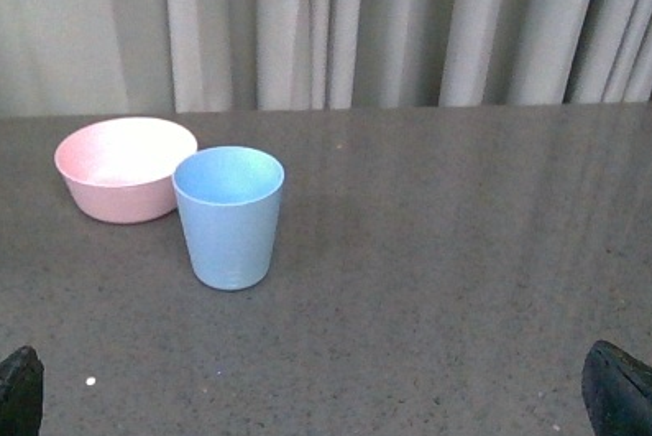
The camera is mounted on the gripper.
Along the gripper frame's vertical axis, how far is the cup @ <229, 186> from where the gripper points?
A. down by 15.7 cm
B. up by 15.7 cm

A

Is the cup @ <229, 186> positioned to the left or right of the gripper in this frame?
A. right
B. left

B

